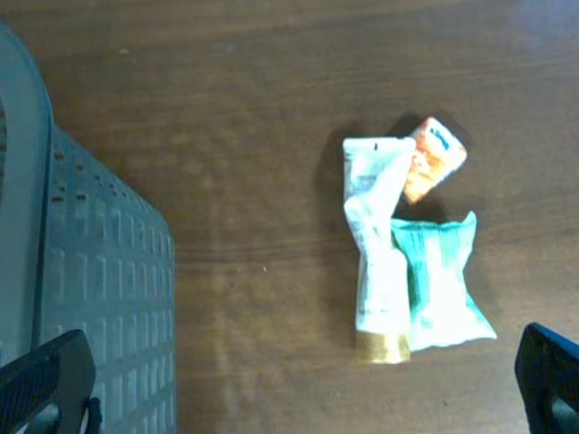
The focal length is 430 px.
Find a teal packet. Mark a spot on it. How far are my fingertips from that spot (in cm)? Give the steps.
Where the fingertips would meet: at (303, 352), depth ≈ 9.5 cm
Teal packet: at (436, 245), depth ≈ 38.4 cm
Ahead = object depth - fingertip depth = 38.4 - 9.5 = 28.9 cm
Right of the fingertips ≈ 11.6 cm
Down from the fingertips ≈ 0.7 cm
Total distance = √(ahead² + right² + down²) = √(28.9² + 11.6² + 0.7²) = 31.1 cm
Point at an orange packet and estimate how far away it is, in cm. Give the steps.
Pixel: (440, 155)
Opposite edges: (406, 179), (451, 134)
Apparent size = √((451 - 406)² + (179 - 134)²) = 64 px
Physical size ≈ 6.5 cm
Depth = focal length × physical size / apparent size = 430 × 6.5 / 64 = 43.7 cm
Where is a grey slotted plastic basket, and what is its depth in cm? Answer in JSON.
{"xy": [28, 246], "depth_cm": 16.5}
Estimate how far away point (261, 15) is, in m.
0.501
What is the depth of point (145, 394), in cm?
32.7
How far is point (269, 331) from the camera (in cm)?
42.5
